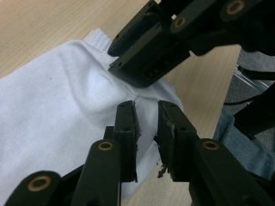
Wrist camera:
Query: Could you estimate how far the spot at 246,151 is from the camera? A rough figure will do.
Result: Estimated at 216 mm.
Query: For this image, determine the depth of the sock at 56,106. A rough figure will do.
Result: I'd say 116 mm.
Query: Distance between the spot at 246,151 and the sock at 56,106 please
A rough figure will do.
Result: roughly 209 mm
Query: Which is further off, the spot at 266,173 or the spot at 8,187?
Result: The spot at 266,173 is deeper.
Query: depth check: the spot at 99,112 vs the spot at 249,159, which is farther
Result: the spot at 249,159
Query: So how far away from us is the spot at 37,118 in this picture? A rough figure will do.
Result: About 110 mm.
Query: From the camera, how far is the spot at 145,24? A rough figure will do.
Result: It's about 104 mm away.
